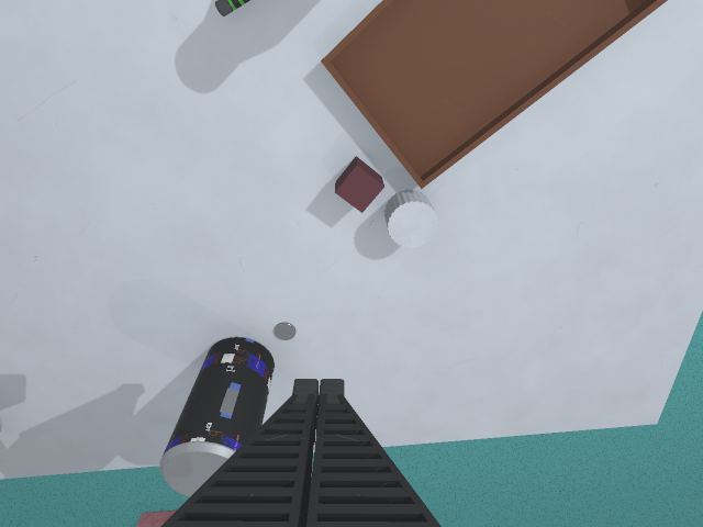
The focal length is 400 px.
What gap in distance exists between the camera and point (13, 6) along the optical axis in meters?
0.249

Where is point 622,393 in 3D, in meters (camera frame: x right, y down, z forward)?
(0.292, 0.141, 0.427)

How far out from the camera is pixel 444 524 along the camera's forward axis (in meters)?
1.770

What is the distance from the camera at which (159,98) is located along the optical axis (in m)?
0.277

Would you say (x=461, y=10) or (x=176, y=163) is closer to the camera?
(x=461, y=10)

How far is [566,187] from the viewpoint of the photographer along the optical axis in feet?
1.027

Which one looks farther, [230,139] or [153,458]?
[153,458]

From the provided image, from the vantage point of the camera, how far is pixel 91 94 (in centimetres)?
27.5

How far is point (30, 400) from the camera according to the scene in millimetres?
417

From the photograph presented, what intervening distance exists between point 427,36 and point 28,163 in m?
0.304

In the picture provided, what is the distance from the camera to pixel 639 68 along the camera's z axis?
0.272 meters

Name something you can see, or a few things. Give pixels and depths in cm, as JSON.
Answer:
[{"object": "can", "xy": [219, 412], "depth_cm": 30.0}, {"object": "tray", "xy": [466, 67], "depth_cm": 26.8}, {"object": "cap", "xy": [411, 219], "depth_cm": 29.5}, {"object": "coin", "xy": [285, 331], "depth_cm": 37.6}, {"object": "block", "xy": [359, 184], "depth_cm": 28.3}]

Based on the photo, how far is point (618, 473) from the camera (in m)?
1.609

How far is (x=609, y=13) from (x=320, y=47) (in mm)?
187

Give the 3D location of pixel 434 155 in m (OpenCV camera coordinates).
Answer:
(0.062, -0.081, 0.296)

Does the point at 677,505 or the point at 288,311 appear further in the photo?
the point at 677,505

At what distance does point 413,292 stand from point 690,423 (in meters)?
1.727

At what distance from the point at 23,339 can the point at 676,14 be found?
0.587m
